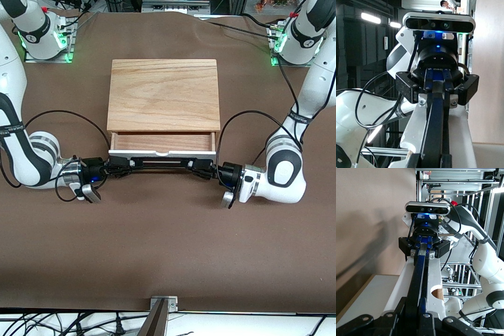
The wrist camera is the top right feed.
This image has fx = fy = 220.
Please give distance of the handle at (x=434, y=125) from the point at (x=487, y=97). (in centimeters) 65.3 centimeters
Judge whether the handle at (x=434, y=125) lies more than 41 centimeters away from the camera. no
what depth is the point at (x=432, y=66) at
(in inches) 12.2 inches
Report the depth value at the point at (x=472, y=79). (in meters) 0.294 meters
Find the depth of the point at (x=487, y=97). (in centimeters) 79.5 centimeters
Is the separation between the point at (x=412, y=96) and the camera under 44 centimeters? yes
